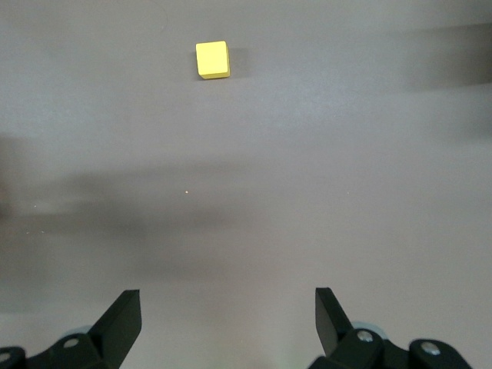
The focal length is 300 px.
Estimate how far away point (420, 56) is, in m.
0.520
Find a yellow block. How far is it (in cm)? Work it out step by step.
Location: (213, 58)
Opposite edges: (197, 61), (228, 59)
Size in the image = √((228 − 197)² + (61 − 59)²) = 31 px
Real size ≈ 5.2 cm
Depth = focal length × real size ÷ size in the image = 300 × 5.2 ÷ 31 = 50.3 cm
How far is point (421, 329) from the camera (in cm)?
61.9
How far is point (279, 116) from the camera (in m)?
0.550
